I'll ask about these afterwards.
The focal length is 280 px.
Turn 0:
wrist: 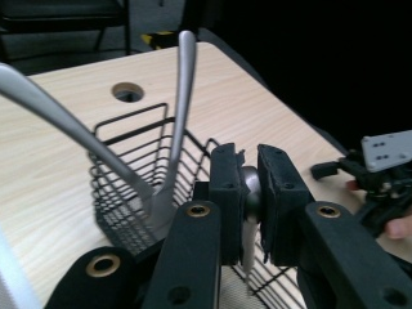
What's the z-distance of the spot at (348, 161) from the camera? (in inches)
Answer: about 15 in
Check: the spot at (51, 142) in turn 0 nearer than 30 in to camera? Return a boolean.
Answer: true
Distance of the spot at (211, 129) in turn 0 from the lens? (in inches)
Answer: about 17 in
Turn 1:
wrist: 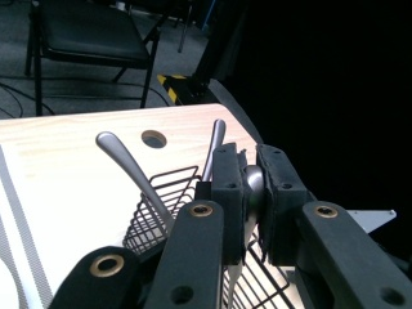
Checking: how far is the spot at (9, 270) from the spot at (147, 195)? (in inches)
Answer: about 7 in
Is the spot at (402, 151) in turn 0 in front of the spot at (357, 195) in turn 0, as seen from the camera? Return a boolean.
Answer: true
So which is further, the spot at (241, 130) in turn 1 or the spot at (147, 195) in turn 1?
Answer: the spot at (241, 130) in turn 1
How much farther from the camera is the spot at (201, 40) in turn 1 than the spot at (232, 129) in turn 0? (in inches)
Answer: 81 in
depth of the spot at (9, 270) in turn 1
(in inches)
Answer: about 12 in
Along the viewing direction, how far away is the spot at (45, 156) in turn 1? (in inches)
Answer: about 17 in
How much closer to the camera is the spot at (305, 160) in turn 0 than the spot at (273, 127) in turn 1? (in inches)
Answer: 41 in
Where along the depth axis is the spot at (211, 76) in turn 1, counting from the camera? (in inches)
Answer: about 70 in
